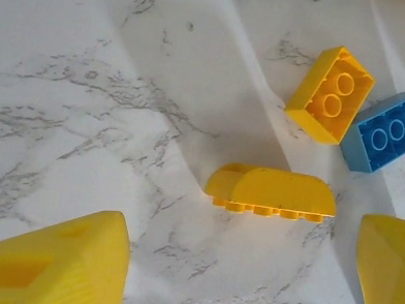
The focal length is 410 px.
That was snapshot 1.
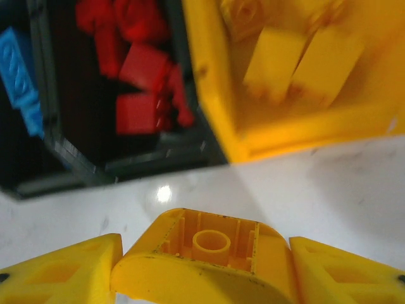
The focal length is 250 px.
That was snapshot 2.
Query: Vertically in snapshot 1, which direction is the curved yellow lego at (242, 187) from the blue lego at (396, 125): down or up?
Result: down
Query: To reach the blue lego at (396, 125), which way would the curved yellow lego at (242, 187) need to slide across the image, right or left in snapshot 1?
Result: right
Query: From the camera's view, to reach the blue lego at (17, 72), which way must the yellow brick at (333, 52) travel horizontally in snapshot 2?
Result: left
